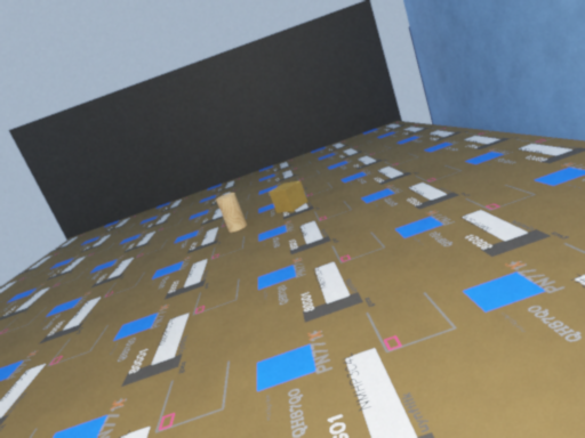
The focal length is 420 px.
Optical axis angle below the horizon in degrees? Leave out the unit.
16

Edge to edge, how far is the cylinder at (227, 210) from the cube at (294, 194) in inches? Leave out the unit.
2.2

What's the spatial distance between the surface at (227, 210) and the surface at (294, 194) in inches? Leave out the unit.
4.6

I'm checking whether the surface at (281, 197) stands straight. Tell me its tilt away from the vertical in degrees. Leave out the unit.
1

